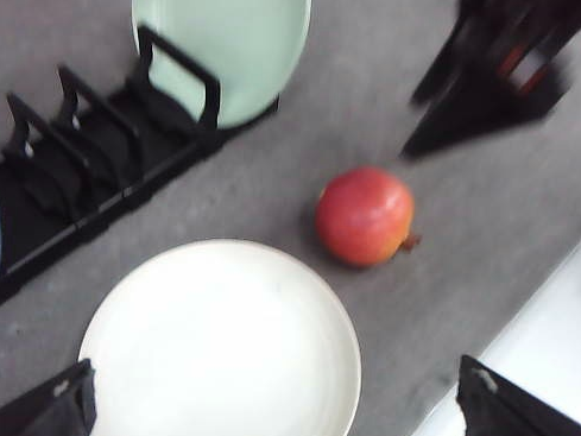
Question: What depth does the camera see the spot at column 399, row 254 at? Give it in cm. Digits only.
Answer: 49.1

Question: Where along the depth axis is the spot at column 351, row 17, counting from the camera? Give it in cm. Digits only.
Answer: 68.3

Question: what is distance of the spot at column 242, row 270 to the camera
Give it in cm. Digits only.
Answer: 44.9

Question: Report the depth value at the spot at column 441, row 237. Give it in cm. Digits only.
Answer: 50.6

